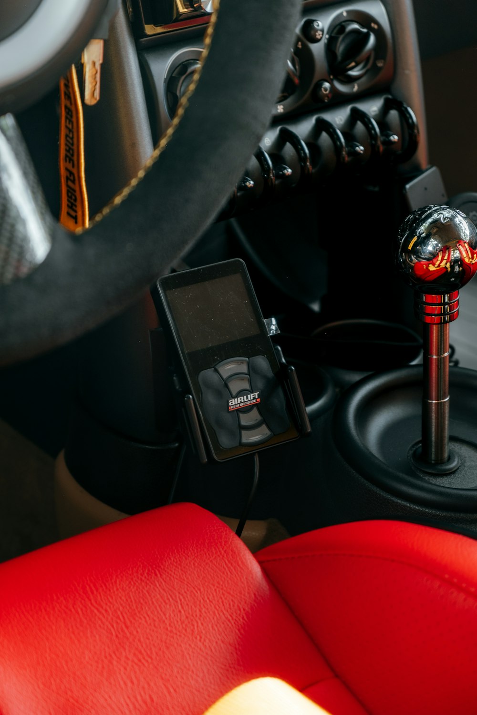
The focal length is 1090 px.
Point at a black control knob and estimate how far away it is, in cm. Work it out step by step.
Pixel: (350, 51)
Edges: (345, 81), (355, 22)
Size in the image = √((355 − 345)² + (81 − 22)²) = 60 px
True size ≈ 4.7 cm
Distance from the camera = focal length × true size / size in the image = 1090 × 4.7 / 60 = 85.4 cm
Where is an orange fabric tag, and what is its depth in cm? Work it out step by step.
Pixel: (72, 155)
Edges: (71, 68), (74, 231)
Size in the image = √((74 − 71)² + (231 − 68)²) = 163 px
True size ≈ 8.7 cm
Distance from the camera = focal length × true size / size in the image = 1090 × 8.7 / 163 = 58.2 cm
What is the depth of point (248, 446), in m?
0.81
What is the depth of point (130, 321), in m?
0.83
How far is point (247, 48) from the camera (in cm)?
49.8
